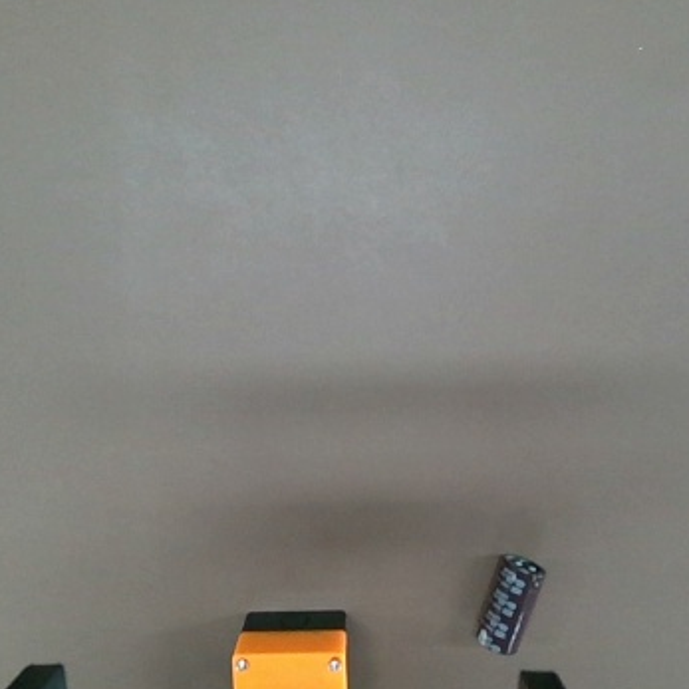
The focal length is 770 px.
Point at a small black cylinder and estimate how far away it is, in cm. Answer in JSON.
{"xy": [509, 604], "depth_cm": 51.8}
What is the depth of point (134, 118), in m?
0.482
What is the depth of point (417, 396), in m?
0.514
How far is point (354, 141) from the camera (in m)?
0.484
